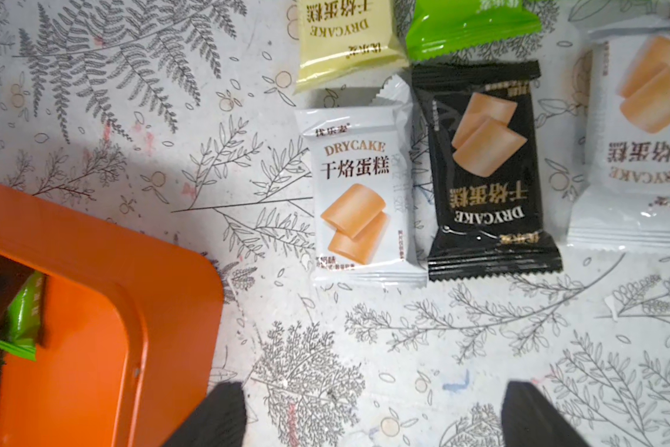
[request] What's the forward offset of the dark packet at (474, 101) from the fingertips along the tool axis (centimetres)?
[reply] 9.9 cm
[request] What's the z-distance of the white packet at (357, 140) from the camera (centimetres)?
[reply] 17.5 cm
[request] Relative to where the hand is now, is the dark packet at (474, 101) left or right?
[reply] right
